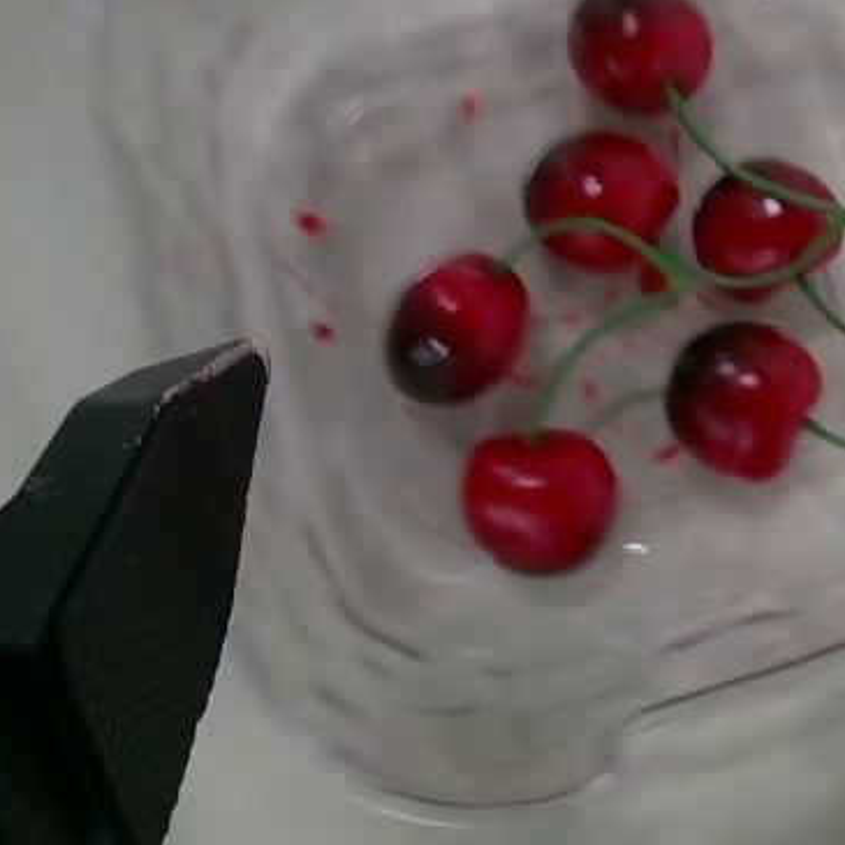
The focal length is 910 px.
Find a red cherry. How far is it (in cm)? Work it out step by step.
Pixel: (535, 498)
Edges: (464, 502), (616, 502)
Span in pixels = 616 − 464 = 152 px
Physical span ≈ 3.1 cm
Distance = focal length × physical span / span in pixels = 910 × 3.1 / 152 = 18.6 cm
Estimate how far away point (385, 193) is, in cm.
20.0
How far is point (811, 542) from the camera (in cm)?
19.1
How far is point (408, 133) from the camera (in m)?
0.201
